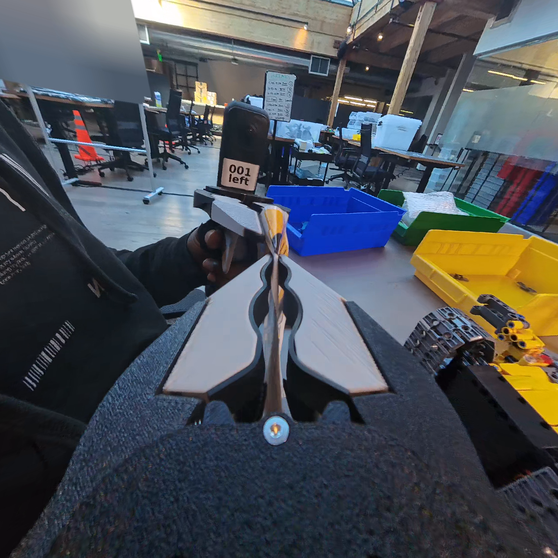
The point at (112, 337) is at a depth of 192 mm.
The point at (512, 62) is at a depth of 3908 mm.
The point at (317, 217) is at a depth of 461 mm.
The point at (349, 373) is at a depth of 68 mm.
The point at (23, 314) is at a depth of 137 mm.
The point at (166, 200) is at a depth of 2698 mm.
